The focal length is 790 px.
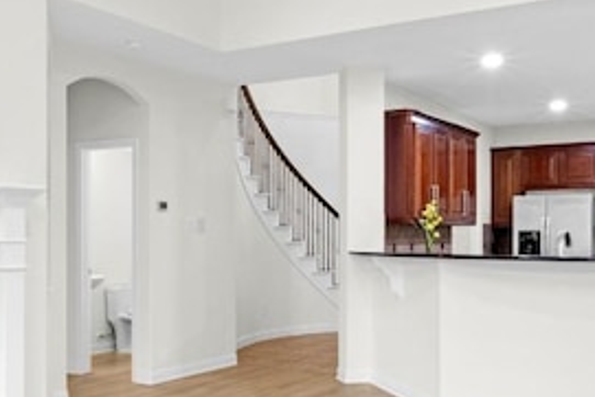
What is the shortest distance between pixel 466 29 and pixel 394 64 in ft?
3.71

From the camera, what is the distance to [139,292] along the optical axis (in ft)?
21.2

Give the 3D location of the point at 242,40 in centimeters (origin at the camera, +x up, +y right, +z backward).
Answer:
(116, -42, -596)

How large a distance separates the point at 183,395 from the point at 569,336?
9.04 feet

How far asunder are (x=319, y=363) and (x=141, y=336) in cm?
191

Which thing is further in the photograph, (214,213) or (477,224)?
(477,224)

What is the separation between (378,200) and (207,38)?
78.5 inches

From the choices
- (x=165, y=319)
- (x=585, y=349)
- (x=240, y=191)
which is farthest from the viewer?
(x=240, y=191)

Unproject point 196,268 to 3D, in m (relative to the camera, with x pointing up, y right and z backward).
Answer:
(-0.62, -0.89, -6.90)

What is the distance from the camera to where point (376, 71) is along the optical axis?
22.0ft

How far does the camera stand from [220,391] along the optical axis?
6069mm

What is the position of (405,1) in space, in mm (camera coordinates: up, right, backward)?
(1273, 686, -5340)

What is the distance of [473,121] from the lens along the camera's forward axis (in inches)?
370

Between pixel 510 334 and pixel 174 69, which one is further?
pixel 174 69

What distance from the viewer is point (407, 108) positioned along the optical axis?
7.62 meters

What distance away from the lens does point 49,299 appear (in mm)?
5544

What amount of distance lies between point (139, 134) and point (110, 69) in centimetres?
65

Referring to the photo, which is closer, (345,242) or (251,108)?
(345,242)

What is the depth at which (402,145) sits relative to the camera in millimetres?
7287

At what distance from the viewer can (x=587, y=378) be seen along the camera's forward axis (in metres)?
4.98

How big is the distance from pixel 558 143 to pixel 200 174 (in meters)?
4.72

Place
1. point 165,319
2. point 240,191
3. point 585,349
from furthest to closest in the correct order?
point 240,191
point 165,319
point 585,349

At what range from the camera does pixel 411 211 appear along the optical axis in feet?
24.0
